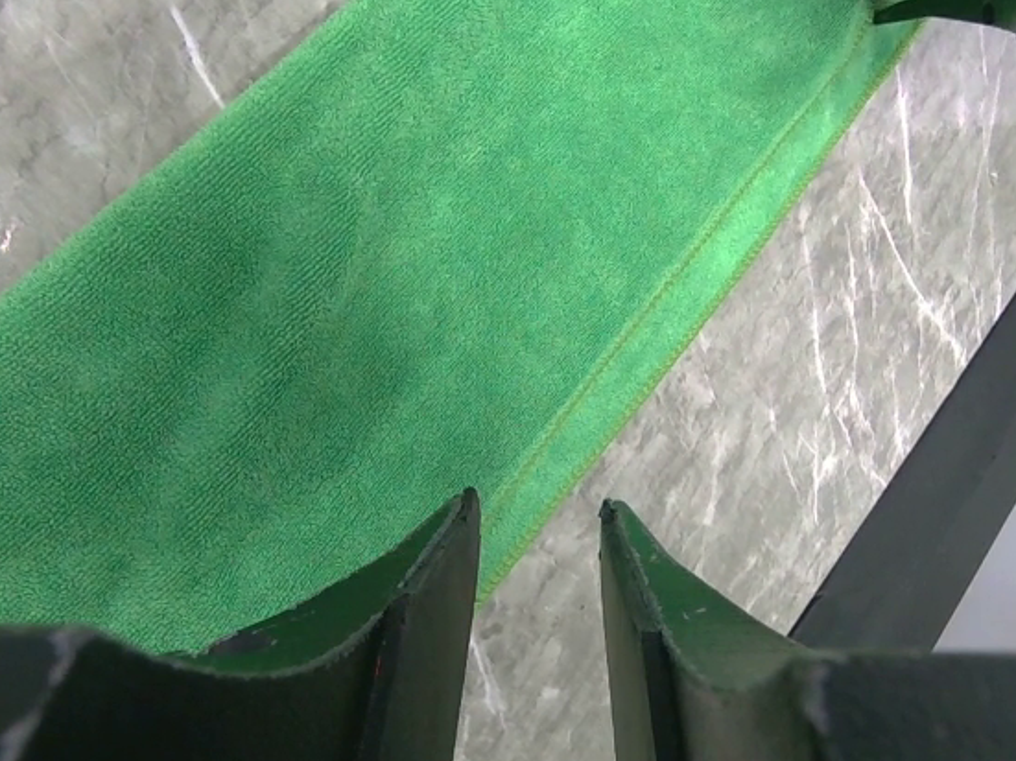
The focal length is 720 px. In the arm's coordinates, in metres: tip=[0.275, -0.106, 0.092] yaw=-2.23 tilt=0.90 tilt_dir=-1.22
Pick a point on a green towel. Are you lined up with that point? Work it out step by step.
Green towel: at (408, 284)
Where the gripper would land, going straight down: (398, 451)
Error right in the picture: about 0.005 m
Error up in the picture: about 0.049 m
Picture right, in the arm's axes = (cos(yaw), sin(yaw)) = (cos(-2.23), sin(-2.23)) = (-0.612, -0.790)
Picture up, in the arm's axes = (-sin(yaw), cos(yaw)) = (0.790, -0.612)
Move = error right * picture right + error up * picture up = 0.005 * (-0.612, -0.790) + 0.049 * (0.790, -0.612) = (0.036, -0.034) m
Target = tip + move = (0.275, -0.106) + (0.036, -0.034) = (0.311, -0.140) m
Length of the move = sqrt(0.036^2 + (-0.034)^2) = 0.050 m
Lined up (within 0.02 m)? 0.050 >= 0.02, so no
